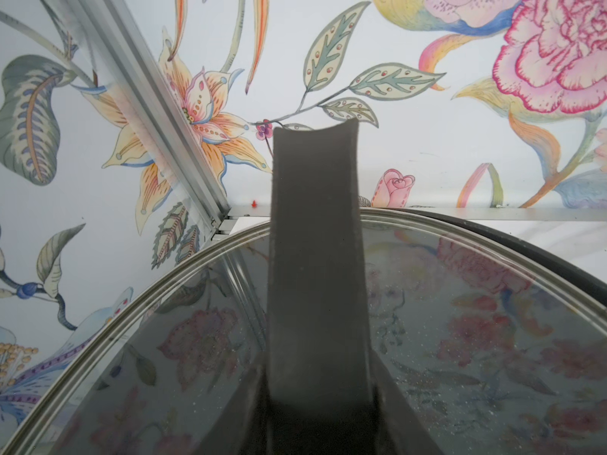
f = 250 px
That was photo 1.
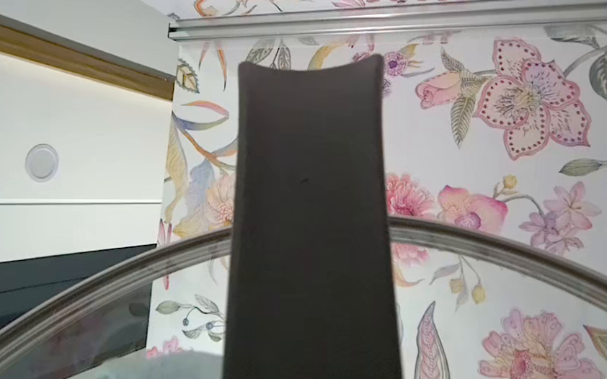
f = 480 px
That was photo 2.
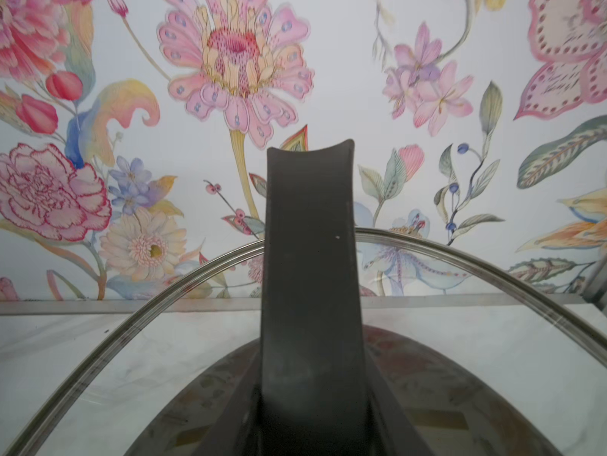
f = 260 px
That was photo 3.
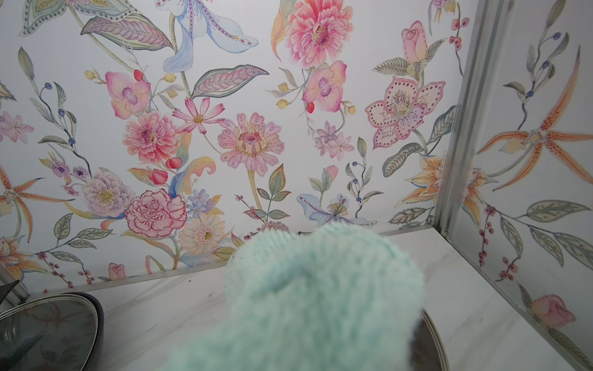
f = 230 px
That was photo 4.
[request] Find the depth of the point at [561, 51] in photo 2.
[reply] It's roughly 25.8 in from the lens.
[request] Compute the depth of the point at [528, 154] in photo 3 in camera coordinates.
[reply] Maybe 11.0 in.
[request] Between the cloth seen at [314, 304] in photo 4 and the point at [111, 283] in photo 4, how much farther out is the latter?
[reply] The gap is 21.2 in.
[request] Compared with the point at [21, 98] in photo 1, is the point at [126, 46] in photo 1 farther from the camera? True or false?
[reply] true
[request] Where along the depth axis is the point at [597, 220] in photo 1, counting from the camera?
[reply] The camera is 9.6 in from the point at [597, 220] in photo 1.
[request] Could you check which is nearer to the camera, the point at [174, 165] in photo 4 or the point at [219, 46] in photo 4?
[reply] The point at [219, 46] in photo 4.
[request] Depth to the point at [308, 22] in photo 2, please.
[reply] I'd estimate 31.7 in.
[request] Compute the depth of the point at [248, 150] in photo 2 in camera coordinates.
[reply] The camera is 3.9 in from the point at [248, 150] in photo 2.
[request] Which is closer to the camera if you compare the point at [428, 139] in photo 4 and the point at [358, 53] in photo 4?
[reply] The point at [358, 53] in photo 4 is nearer.
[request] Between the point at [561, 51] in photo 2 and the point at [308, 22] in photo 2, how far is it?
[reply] That's roughly 15.6 in.
